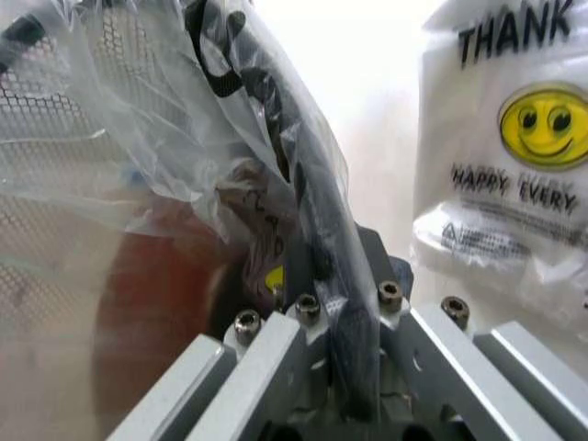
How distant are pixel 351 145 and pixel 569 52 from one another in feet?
1.276

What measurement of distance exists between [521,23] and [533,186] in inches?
5.63

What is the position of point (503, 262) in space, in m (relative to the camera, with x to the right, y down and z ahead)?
(0.281, 0.040, 0.389)

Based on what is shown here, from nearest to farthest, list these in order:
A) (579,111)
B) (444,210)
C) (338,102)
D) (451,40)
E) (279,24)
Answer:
(579,111) → (451,40) → (444,210) → (338,102) → (279,24)

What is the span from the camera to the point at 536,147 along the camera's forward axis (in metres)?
0.337

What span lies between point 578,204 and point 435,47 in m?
0.200

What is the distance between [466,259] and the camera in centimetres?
42.1

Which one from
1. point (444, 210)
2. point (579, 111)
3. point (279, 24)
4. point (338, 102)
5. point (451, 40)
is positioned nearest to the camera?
point (579, 111)

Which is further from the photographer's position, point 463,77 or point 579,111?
point 463,77

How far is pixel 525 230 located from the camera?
1.188ft

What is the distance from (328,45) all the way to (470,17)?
35.4 centimetres

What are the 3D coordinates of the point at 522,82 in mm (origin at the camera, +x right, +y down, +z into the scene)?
(273, -123, 347)

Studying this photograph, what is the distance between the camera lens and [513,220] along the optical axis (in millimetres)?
376

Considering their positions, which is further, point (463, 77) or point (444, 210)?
point (444, 210)

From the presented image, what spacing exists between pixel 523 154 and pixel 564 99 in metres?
0.060

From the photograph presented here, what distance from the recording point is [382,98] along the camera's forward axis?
555 millimetres

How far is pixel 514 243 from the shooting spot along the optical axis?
378 millimetres

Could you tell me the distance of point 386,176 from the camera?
585 mm

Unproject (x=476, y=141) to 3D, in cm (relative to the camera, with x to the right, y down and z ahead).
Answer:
(25.8, -8.5, 41.2)

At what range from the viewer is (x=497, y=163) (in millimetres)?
389

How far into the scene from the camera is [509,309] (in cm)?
40.0

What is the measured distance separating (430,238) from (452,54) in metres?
0.201

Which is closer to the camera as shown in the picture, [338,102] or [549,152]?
[549,152]
